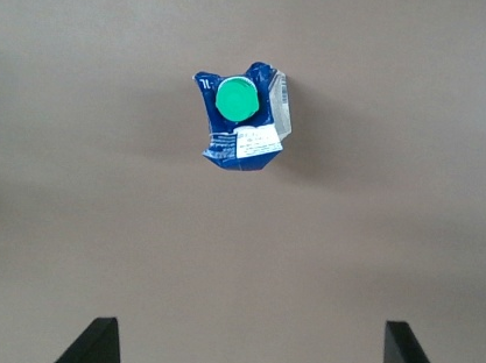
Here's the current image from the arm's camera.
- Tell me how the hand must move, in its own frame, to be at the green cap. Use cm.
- 2.3 cm left / 8.9 cm up / 18.6 cm forward
